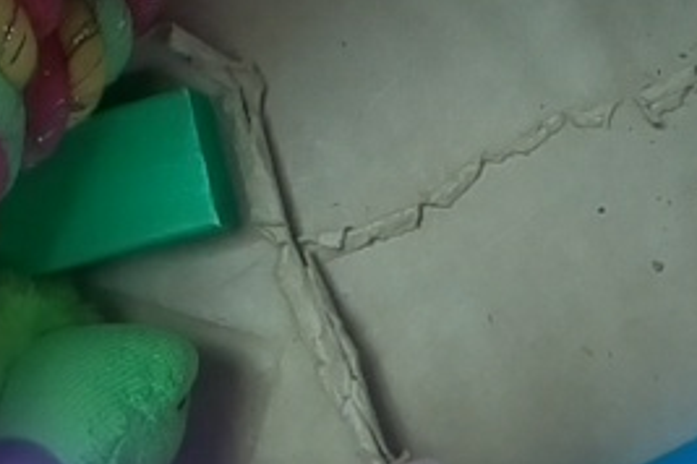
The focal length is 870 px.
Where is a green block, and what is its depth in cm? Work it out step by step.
Pixel: (137, 181)
Endpoints: (87, 120), (121, 257)
Size in the image = √((121 - 87)² + (257 - 120)²) = 141 px
Real size ≈ 2.9 cm
Depth = focal length × real size / size in the image = 870 × 2.9 / 141 = 17.9 cm
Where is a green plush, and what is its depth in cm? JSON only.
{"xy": [90, 389], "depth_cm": 15.5}
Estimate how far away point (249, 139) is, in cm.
18.8
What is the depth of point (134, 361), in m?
0.159
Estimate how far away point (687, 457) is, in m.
0.170
